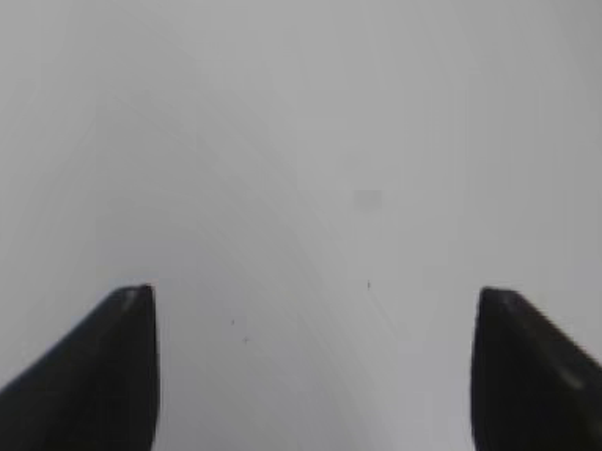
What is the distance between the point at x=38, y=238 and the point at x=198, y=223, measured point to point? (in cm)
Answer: 8.2 cm
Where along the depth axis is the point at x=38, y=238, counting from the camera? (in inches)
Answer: 15.6 in
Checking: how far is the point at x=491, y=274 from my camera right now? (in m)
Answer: 0.369 m
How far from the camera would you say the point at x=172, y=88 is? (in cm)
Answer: 41.8 cm
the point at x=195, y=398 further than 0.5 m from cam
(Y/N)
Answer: N
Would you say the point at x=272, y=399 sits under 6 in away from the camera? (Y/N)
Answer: N
